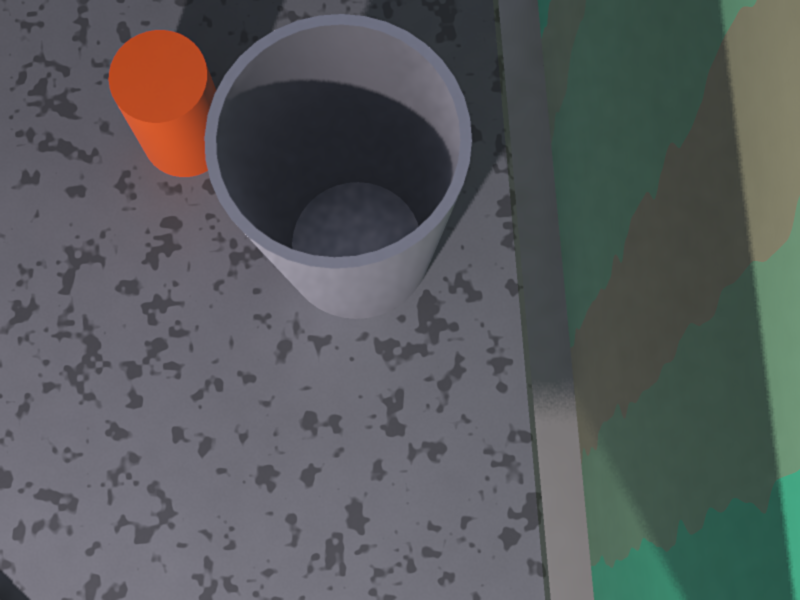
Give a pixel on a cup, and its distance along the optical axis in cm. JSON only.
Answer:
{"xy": [341, 157], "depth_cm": 47.7}

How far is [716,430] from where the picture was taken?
75.9cm

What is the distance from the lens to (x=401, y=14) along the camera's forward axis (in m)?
0.514

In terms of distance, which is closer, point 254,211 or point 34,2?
point 254,211

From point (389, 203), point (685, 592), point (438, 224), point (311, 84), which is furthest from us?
point (685, 592)

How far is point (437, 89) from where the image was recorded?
399mm

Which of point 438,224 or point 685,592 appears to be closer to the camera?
point 438,224

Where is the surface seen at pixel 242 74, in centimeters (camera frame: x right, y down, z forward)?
(-4.2, -6.0, 39.4)

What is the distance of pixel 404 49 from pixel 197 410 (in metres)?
0.151

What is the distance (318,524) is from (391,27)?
0.168 m

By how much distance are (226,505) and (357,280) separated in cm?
11.2

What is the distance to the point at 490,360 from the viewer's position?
19.16 inches

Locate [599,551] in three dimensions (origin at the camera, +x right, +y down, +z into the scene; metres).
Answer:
(0.174, 0.219, 1.291)

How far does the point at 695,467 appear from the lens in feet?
2.699

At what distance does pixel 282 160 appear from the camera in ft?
1.487

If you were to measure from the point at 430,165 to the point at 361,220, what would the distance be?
5.7 cm

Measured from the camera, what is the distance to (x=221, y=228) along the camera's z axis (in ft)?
1.635

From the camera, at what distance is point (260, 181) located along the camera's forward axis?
44.1 centimetres
